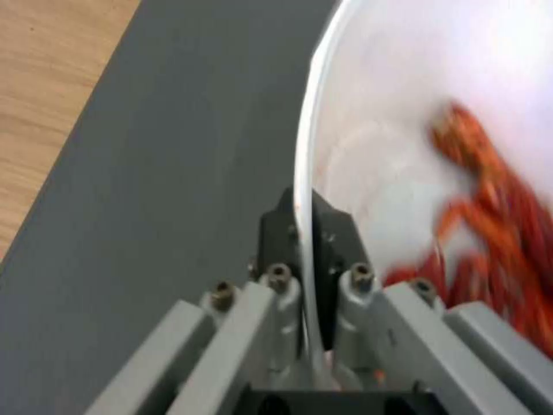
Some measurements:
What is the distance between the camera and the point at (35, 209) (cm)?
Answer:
18.5 centimetres
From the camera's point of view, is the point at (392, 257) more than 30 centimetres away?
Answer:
no
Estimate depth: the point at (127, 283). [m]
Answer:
0.178 metres
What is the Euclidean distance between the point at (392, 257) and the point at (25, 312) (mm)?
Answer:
235 millimetres
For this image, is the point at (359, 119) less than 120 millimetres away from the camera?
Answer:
no
